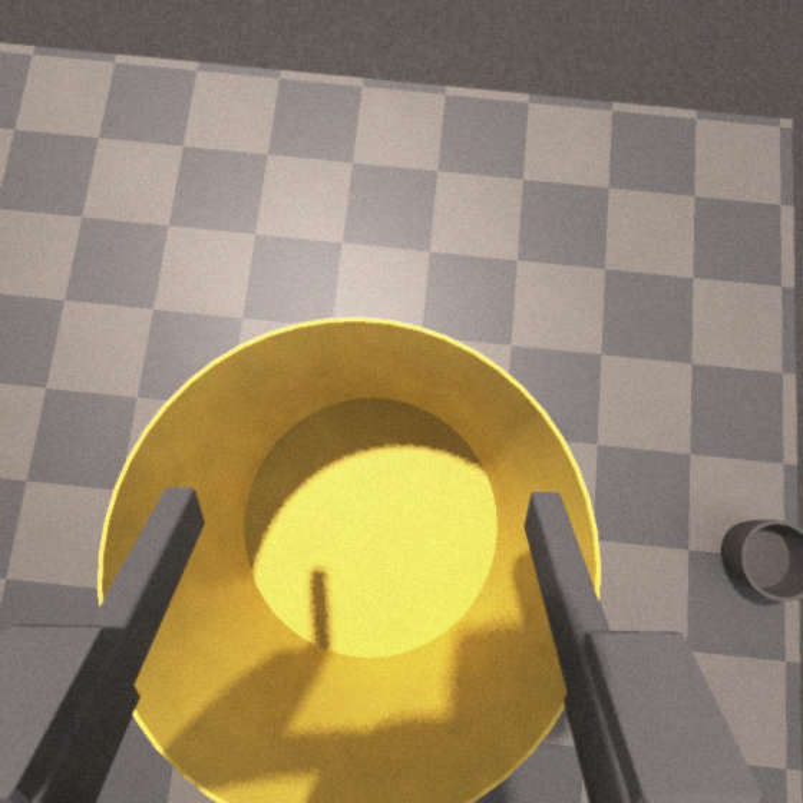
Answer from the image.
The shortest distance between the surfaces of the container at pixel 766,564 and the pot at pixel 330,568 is 0.121 metres.
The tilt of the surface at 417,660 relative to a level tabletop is 86 degrees.
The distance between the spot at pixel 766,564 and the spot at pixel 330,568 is 0.238 metres.
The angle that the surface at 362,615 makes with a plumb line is 90 degrees.
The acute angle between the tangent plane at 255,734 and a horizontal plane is 86 degrees.
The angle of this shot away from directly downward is 8 degrees.
